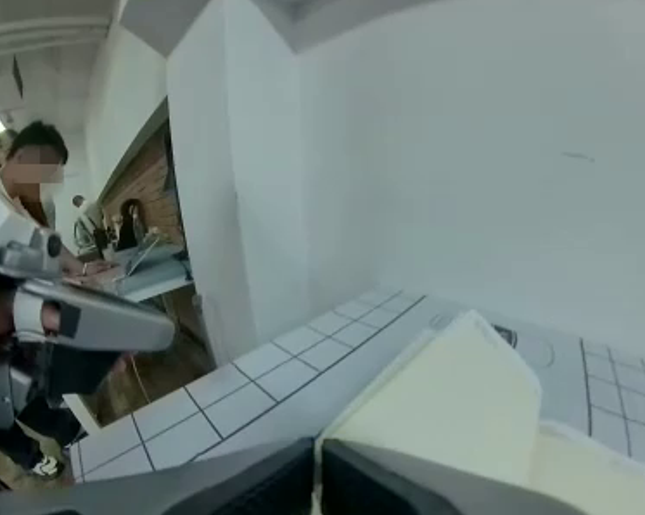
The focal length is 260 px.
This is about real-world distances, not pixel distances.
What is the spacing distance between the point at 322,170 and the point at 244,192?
0.194 metres

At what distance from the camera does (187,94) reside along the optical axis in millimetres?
659

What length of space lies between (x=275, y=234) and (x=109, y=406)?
160.0 cm

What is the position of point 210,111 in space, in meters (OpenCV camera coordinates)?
(-0.266, -0.362, 0.588)

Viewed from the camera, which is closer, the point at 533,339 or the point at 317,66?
the point at 533,339

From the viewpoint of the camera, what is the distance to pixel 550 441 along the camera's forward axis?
15.5cm

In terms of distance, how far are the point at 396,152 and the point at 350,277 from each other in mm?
305

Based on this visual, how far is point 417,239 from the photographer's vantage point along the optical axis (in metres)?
0.514

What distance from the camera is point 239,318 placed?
2.271 ft

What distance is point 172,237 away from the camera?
1.541 meters

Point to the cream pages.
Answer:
(453, 382)

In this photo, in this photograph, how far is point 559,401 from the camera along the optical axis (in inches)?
8.25

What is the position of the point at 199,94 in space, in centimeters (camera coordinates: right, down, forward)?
(-31.0, -43.3, 61.1)

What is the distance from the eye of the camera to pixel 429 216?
48.8 centimetres

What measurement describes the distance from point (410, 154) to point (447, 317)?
0.312 meters

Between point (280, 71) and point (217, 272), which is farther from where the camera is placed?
point (217, 272)

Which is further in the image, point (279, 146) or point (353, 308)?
point (279, 146)

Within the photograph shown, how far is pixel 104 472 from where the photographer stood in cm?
14.7
